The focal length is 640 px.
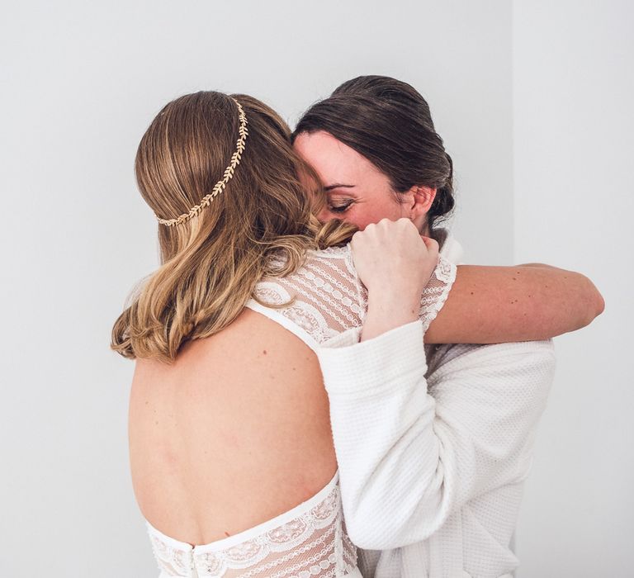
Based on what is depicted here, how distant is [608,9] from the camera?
183 cm

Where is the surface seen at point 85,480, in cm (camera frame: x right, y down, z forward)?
(-62, 51, 170)

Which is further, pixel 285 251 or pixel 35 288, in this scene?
pixel 35 288

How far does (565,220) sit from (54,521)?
67.4 inches

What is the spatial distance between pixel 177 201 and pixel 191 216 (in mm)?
36

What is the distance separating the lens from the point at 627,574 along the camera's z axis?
1.96 meters

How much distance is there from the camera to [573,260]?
1.98 meters

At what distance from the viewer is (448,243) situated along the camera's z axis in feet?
4.08

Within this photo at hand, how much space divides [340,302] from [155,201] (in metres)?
0.38

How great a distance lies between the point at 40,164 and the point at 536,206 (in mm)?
1467

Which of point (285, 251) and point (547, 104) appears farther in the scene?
point (547, 104)

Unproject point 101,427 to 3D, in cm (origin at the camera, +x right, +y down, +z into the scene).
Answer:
(-57, 37, 170)

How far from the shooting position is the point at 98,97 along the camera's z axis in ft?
5.30

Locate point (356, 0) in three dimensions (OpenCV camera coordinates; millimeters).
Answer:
(112, -824, 1819)

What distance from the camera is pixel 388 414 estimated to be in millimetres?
890

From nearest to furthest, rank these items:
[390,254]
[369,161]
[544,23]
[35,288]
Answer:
1. [390,254]
2. [369,161]
3. [35,288]
4. [544,23]

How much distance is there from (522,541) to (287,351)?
162 centimetres

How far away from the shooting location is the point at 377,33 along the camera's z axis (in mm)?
1849

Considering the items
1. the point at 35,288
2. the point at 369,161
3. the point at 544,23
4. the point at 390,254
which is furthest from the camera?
the point at 544,23

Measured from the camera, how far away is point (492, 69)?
2014 mm

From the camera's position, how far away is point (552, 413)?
2.07 meters

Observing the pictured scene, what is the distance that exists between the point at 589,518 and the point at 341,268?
1.51 metres
